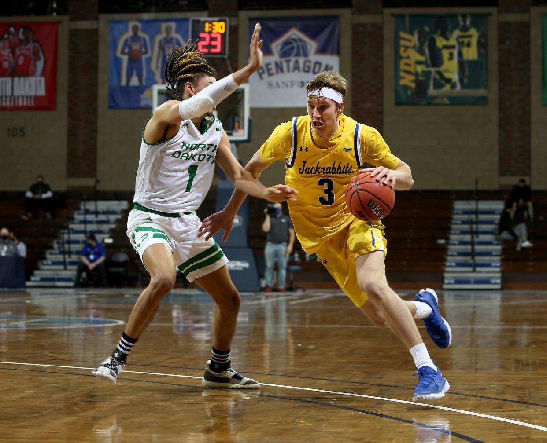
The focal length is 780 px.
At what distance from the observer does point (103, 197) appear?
23750mm

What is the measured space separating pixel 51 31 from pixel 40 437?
2236 centimetres

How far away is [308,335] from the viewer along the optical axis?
8.02 metres

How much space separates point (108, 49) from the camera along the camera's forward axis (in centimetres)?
2377

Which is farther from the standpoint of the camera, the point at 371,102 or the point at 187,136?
the point at 371,102

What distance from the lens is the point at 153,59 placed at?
23.2 metres

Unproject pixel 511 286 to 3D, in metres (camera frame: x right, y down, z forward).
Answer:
(5.91, 1.62, 19.45)

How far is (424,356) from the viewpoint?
4.43 m

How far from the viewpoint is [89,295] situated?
1570 cm

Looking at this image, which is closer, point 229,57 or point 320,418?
point 320,418

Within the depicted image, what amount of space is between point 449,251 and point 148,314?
55.9ft

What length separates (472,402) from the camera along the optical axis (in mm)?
4281

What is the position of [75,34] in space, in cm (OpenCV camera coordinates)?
(-607, -576, 2402)

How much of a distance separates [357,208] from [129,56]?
20101mm

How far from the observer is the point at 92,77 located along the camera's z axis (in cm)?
2395

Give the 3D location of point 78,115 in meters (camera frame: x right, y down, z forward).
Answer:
(-5.98, -3.26, 23.95)

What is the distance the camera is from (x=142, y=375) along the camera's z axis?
532 centimetres

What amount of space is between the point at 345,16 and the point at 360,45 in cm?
97

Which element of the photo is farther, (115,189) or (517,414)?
(115,189)

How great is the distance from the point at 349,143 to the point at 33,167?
2073cm

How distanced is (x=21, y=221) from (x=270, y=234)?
9487 mm

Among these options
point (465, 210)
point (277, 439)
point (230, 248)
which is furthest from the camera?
point (465, 210)

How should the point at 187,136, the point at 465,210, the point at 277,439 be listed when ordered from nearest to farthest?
the point at 277,439 → the point at 187,136 → the point at 465,210
